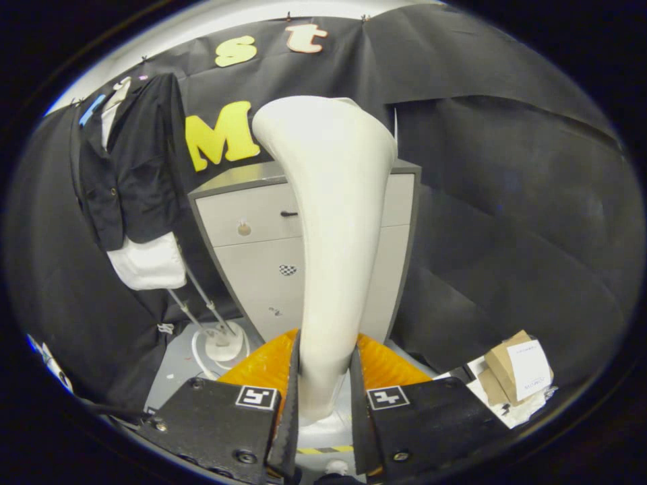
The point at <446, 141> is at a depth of 562 millimetres.
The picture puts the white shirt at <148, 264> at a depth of 473 millimetres.
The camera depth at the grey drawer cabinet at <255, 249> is 514 millimetres.
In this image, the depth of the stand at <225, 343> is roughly 921 millimetres.
